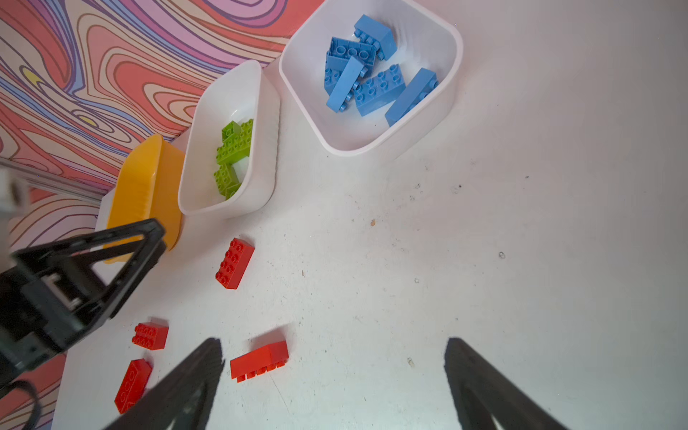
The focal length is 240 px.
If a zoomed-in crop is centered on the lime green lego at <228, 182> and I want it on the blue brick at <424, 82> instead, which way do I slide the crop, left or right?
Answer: Right
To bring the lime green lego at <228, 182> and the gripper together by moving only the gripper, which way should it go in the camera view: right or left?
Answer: Left
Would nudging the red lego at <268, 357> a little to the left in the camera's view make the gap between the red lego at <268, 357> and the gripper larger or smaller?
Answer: Larger
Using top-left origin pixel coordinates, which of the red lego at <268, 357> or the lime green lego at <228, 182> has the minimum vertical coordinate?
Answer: The lime green lego
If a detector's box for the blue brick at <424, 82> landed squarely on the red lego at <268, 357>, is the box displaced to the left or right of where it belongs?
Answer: Left
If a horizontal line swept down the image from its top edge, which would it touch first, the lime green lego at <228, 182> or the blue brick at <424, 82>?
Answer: The blue brick
